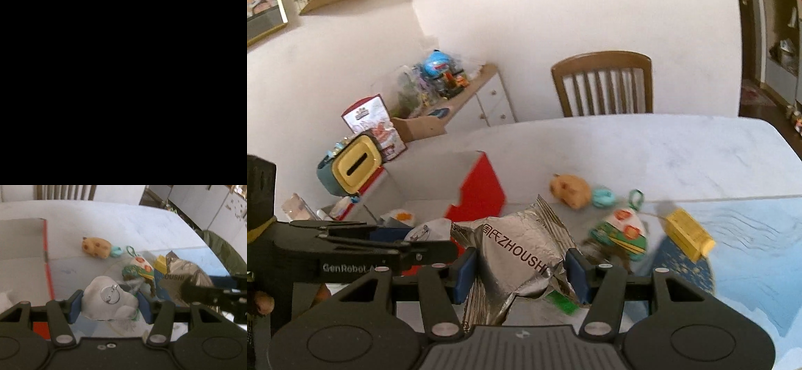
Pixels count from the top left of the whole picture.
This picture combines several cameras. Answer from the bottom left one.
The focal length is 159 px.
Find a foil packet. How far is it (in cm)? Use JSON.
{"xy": [181, 281], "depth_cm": 14.7}
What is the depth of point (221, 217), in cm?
174.1
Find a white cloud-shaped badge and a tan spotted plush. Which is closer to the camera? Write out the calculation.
White cloud-shaped badge: pixel (109, 301), depth ≈ 13.6 cm
Tan spotted plush: pixel (97, 247), depth ≈ 38.1 cm
Compare the depths: 13.6 < 38.1
Answer: white cloud-shaped badge
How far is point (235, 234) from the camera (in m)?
1.578
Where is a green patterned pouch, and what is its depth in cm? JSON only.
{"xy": [138, 269], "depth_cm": 36.5}
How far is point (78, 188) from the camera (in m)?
1.108
